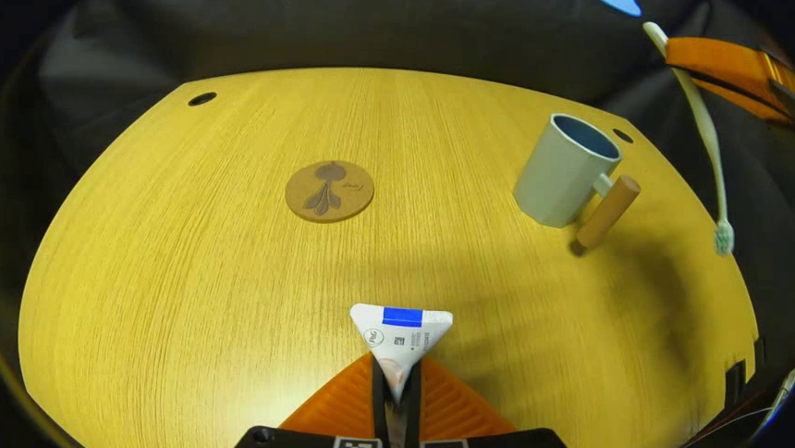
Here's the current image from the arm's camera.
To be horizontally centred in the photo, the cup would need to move left.
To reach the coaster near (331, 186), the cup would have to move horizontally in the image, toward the left.
